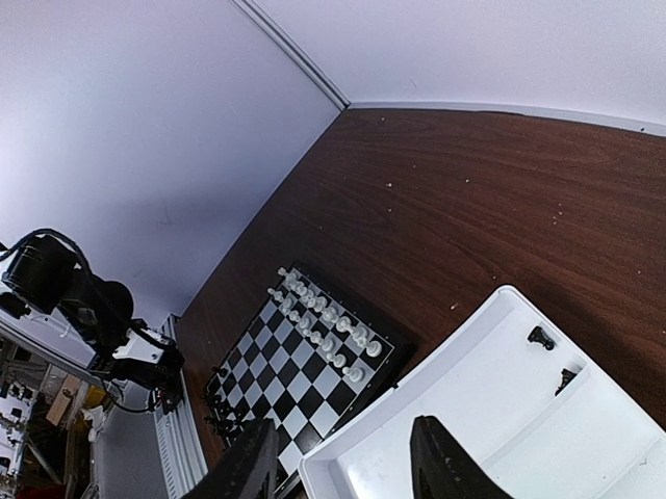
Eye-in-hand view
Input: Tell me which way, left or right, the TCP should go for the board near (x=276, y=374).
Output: Left
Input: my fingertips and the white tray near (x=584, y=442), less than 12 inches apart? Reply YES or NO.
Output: YES
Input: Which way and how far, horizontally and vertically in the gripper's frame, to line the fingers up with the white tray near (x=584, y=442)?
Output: 7.3 inches right, 5.0 inches down
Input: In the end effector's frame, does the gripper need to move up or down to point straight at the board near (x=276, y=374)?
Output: Down
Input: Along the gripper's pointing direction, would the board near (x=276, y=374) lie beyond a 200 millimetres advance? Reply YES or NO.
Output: YES
